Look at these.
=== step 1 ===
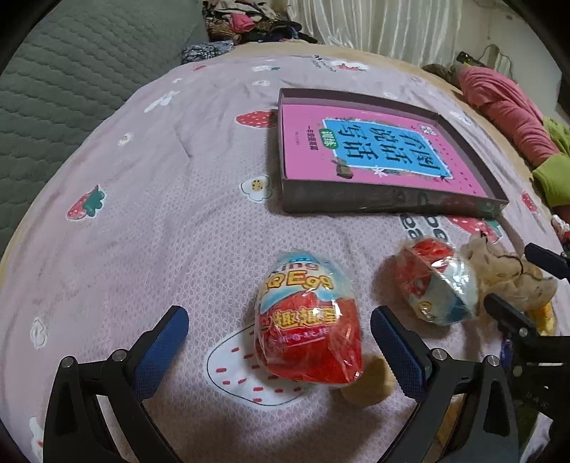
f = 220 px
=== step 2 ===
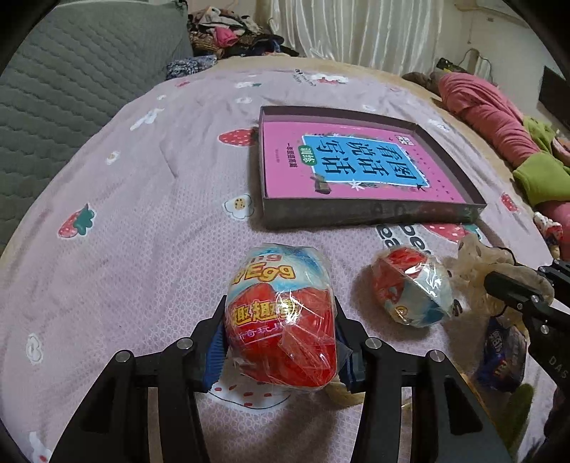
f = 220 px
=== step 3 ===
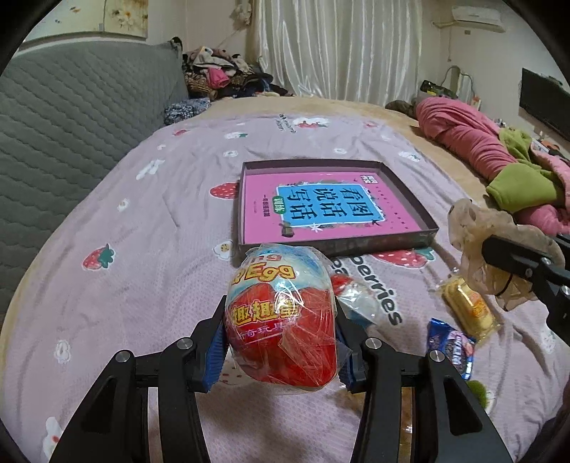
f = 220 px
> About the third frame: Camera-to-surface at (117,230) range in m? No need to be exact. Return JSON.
{"estimate_m": 0.30}
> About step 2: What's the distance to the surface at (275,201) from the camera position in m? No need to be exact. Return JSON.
{"estimate_m": 0.18}
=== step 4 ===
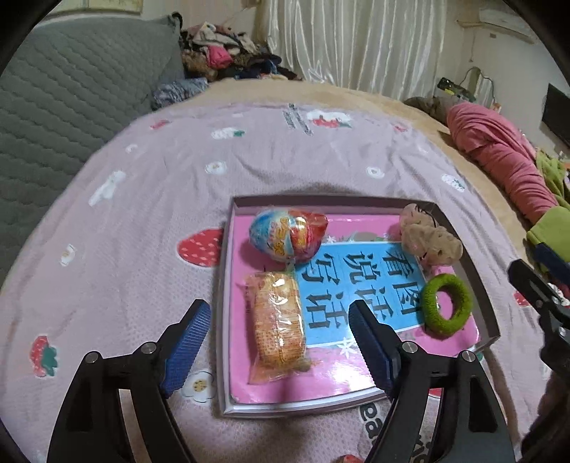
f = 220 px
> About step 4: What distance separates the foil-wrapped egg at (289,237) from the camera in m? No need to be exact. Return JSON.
{"estimate_m": 0.20}
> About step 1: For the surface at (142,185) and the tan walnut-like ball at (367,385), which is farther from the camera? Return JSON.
{"estimate": "surface at (142,185)"}
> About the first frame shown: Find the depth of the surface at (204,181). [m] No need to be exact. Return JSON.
{"estimate_m": 0.20}
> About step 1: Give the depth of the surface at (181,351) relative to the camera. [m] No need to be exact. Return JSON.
{"estimate_m": 0.12}
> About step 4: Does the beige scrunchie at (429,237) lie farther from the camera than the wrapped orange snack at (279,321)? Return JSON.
{"estimate": true}
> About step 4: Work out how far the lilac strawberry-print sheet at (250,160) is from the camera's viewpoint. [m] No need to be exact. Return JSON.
{"estimate_m": 0.35}
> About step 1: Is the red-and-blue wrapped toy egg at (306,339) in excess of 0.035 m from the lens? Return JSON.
{"estimate": true}
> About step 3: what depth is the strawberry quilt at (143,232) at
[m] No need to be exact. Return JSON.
{"estimate_m": 0.30}
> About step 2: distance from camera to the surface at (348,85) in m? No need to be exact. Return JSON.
{"estimate_m": 0.51}
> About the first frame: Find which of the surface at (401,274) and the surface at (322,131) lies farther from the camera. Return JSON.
{"estimate": "surface at (322,131)"}
